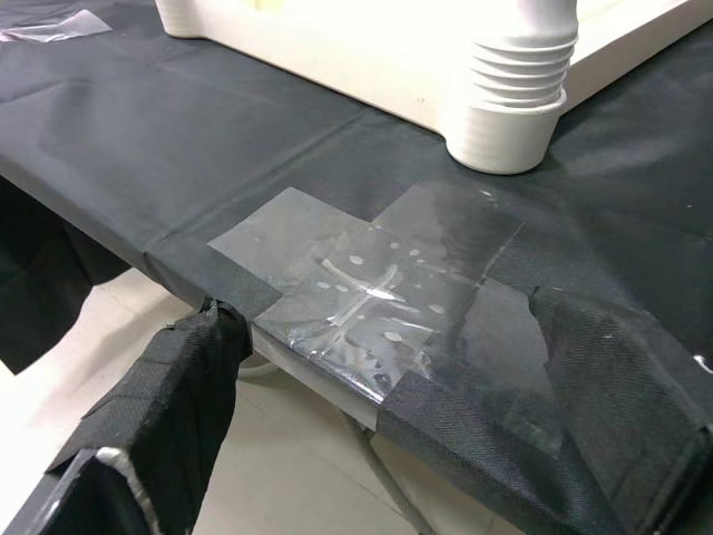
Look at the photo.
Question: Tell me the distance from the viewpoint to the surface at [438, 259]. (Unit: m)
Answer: about 0.214 m

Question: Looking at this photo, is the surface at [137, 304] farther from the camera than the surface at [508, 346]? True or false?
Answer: true

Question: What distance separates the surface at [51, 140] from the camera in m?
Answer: about 0.288 m

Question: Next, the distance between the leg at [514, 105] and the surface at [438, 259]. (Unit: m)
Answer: about 0.089 m

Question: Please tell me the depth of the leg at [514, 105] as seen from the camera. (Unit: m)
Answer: about 0.228 m

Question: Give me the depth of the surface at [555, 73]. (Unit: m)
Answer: about 0.218 m

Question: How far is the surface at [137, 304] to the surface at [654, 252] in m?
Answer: about 1.097 m

